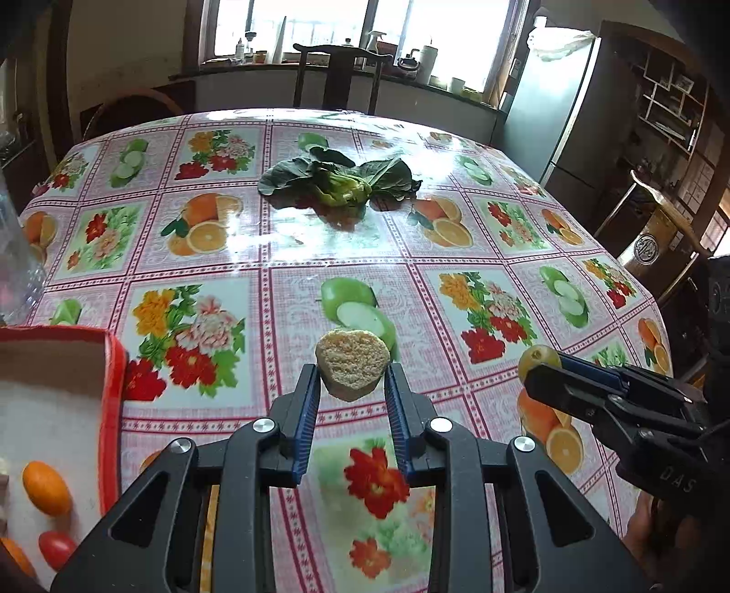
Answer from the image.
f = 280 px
<question>Distance of the surface at (172,115) from camera < 430 millimeters? Write 1 for yes and 0 for no.</question>
<answer>0</answer>
<question>Which is at less depth: the surface at (489,131) or the surface at (437,266)?</question>
<answer>the surface at (437,266)</answer>
<question>dist the surface at (333,108) to the surface at (376,363)?</question>
<answer>1379 millimeters</answer>
